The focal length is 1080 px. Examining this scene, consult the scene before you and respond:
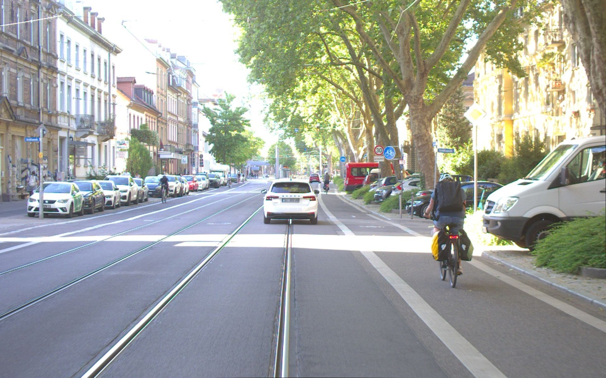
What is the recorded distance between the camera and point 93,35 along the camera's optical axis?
79578 millimetres

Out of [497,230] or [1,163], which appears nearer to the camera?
[497,230]

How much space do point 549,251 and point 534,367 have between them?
30.5 ft

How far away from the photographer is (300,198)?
33282mm

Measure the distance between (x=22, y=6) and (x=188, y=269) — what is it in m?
44.7

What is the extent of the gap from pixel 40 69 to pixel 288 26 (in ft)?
72.5

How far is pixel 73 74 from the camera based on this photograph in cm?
7149

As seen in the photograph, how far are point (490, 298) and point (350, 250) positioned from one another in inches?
321

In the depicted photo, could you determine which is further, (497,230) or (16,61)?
(16,61)

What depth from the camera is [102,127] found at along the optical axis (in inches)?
3044

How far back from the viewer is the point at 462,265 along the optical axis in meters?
15.2

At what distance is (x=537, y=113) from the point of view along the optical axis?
252 ft

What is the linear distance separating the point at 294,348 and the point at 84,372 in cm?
199

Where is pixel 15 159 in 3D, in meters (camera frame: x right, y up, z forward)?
(-15.28, 1.36, 57.93)

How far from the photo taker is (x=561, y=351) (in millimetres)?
10162

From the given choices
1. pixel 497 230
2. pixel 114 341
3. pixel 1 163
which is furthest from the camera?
pixel 1 163

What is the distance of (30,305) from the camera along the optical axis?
13.0 m

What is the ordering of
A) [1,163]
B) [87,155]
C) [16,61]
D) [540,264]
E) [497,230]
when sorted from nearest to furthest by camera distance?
[540,264]
[497,230]
[1,163]
[16,61]
[87,155]

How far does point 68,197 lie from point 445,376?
118 ft

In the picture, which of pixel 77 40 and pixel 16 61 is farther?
pixel 77 40

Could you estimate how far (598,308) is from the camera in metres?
13.7

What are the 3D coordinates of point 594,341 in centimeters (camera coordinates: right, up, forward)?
(296, -157, 1090)

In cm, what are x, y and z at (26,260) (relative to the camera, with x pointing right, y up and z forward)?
(-506, -139, 1993)
